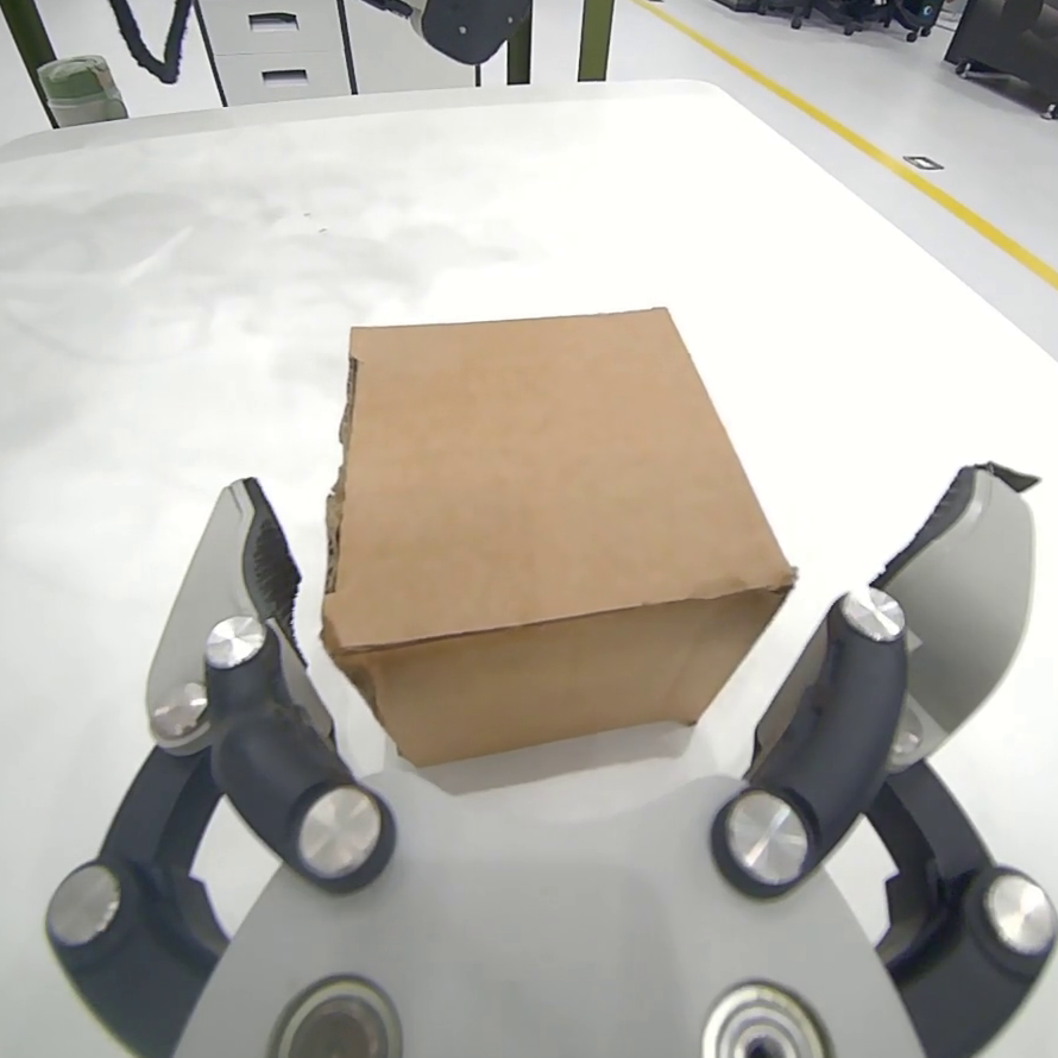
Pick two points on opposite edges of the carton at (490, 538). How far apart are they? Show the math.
Real size ~ 8.0 cm
Edge pixels: (328, 550), (768, 520)
Size in pixels = sqrt((768 - 328)**2 + (550 - 520)**2) = 441 px
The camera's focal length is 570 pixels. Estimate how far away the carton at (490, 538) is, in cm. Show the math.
Depth = focal length * real size / size in pixels = 570 * 8.0 / 441 = 10.3 cm
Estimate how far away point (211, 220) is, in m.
0.332
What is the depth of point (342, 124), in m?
0.430
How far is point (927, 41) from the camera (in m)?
3.444
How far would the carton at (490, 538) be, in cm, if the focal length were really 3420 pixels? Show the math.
Depth = focal length * real size / size in pixels = 3420 * 8.0 / 441 = 62.0 cm
